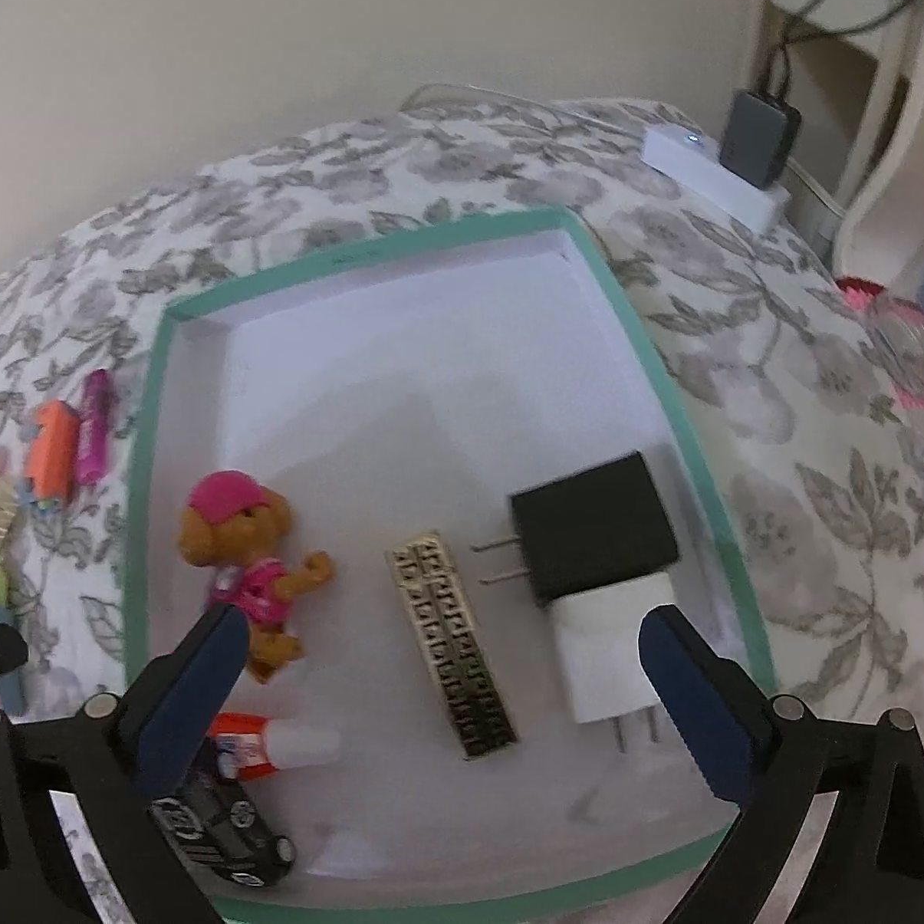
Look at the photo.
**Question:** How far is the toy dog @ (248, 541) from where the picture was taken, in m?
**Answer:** 0.16 metres

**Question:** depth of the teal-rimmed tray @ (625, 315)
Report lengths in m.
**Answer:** 0.19 metres

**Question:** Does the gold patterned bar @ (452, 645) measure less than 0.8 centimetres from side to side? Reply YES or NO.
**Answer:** NO

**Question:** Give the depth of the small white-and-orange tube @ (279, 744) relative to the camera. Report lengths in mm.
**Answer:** 137 millimetres

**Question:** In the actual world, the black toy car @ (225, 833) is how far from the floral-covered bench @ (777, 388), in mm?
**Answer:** 306 millimetres

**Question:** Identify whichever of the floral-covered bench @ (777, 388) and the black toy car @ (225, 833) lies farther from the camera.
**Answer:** the floral-covered bench

